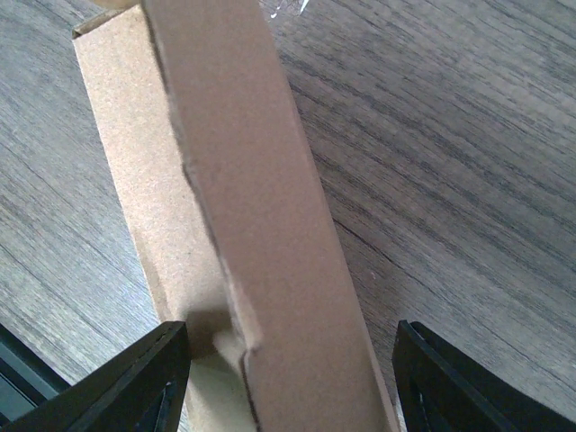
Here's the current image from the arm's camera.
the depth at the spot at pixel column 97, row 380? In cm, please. It's about 6 centimeters away.
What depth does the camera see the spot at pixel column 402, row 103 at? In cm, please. I'd estimate 17 centimeters.
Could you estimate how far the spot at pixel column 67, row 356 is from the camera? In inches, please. Its depth is about 8 inches.
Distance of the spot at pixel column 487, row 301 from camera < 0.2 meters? yes
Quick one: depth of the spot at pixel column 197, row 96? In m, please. Close to 0.09 meters.
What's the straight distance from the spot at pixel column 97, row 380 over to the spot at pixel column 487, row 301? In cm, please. Around 17 centimeters, point to point.
